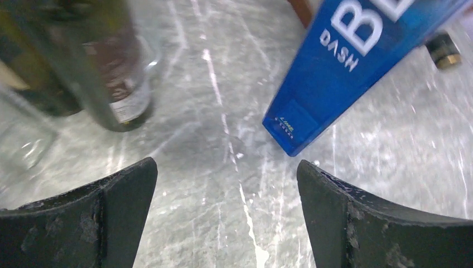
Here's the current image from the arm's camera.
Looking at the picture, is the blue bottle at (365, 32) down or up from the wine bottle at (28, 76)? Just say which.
up

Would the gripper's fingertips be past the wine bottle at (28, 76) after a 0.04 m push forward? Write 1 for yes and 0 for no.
0

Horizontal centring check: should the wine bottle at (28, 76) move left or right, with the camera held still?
right

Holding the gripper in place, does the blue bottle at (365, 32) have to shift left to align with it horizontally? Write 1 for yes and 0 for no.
1

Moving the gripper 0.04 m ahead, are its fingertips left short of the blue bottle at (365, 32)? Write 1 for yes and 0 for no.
1

